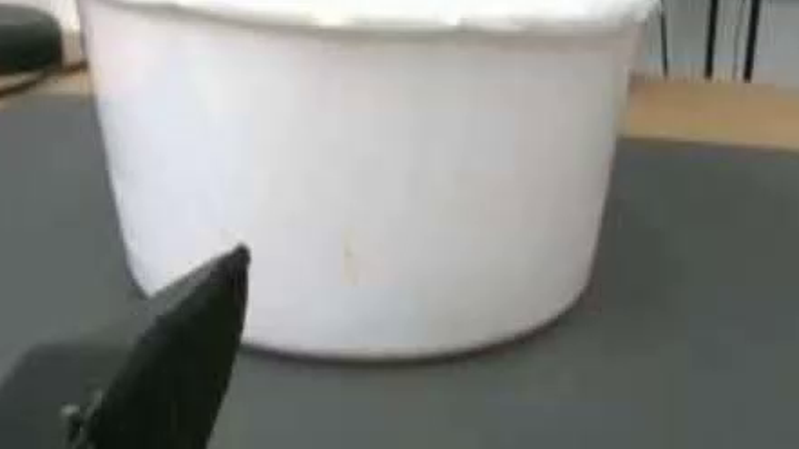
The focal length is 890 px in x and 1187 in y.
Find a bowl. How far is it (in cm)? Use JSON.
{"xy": [356, 147], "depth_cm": 28.0}
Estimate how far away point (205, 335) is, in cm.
11.6
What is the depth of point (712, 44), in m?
2.870
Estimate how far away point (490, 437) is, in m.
0.289
